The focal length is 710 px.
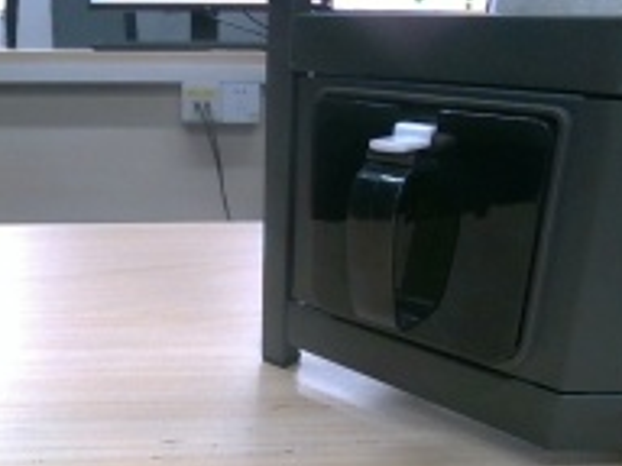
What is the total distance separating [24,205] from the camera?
5.066 feet

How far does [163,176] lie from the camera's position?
5.230 feet

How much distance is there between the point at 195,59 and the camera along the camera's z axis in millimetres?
1541

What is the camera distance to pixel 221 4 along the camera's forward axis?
1.839 m

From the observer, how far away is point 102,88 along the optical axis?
1516 mm

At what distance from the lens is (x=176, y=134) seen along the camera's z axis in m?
1.576

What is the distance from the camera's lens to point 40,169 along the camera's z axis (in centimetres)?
153.1

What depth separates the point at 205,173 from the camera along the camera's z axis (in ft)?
5.289
